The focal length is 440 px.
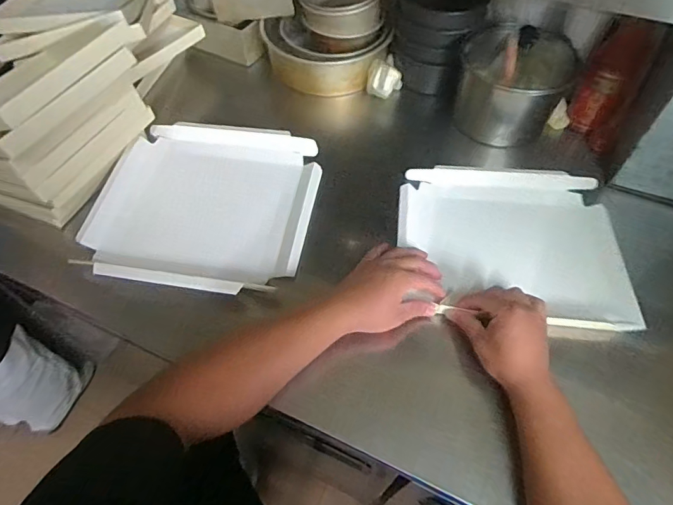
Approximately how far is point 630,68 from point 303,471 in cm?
113.1

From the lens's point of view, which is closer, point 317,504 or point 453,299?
point 453,299

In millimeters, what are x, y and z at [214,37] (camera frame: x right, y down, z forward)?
(-239, -423, 862)

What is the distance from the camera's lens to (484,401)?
539 millimetres

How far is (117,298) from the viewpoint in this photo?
1.278 meters

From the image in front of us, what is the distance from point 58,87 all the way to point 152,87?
0.339 m

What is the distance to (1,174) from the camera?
29.19 inches

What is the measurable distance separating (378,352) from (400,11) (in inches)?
24.21

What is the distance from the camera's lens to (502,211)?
2.319 ft

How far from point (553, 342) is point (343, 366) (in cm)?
28.1

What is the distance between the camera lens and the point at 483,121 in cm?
78.9

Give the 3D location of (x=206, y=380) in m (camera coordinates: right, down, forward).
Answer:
(-0.144, 0.141, 0.485)

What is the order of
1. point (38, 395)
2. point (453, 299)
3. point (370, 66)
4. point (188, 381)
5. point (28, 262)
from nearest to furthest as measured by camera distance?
point (188, 381) < point (453, 299) < point (370, 66) < point (28, 262) < point (38, 395)

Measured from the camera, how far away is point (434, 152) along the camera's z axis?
2.946ft

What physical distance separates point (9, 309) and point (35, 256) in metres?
0.154

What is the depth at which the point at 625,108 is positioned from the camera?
73.1cm

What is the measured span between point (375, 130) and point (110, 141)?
0.503 m

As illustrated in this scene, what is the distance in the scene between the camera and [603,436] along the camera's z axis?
1.717 ft

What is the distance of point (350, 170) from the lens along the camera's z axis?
95.7 centimetres

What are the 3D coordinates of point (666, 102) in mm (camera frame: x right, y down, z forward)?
(450, -204, 597)

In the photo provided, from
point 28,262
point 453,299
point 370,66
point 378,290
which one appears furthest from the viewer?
point 28,262

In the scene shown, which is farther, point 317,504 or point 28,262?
point 317,504

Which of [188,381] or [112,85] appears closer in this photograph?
[188,381]
